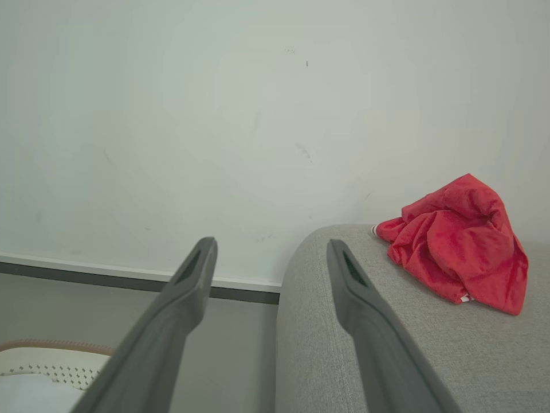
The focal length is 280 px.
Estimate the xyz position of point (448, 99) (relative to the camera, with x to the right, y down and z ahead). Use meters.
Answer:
(0.341, -0.210, 0.556)

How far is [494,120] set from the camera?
56.6 cm

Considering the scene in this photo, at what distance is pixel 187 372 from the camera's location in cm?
56.2

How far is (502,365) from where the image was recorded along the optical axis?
23.5 cm

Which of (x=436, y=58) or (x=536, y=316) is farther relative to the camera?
(x=436, y=58)

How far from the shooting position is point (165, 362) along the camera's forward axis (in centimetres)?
6.5

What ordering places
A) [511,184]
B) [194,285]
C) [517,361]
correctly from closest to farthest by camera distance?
1. [194,285]
2. [517,361]
3. [511,184]

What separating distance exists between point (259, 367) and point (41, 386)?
39.8 centimetres

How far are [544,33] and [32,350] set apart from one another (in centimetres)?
105.4

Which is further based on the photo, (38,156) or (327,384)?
(38,156)

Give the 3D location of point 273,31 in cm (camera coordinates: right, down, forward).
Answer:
(-0.4, -31.6, 52.3)

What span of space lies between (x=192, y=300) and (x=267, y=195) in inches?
22.38

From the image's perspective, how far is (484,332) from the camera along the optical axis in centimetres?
26.9

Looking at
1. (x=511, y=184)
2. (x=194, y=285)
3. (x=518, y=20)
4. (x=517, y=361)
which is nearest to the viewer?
(x=194, y=285)

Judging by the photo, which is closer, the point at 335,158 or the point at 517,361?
the point at 517,361

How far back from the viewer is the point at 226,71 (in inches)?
21.67

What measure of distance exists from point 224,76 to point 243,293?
0.530 meters

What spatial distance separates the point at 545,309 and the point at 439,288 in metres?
0.123

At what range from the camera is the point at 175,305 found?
0.075 m

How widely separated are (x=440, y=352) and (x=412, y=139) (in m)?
0.454

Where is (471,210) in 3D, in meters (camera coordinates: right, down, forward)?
(0.229, 0.005, 0.322)

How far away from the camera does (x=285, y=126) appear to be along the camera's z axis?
0.586 meters

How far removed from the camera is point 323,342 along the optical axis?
0.981ft
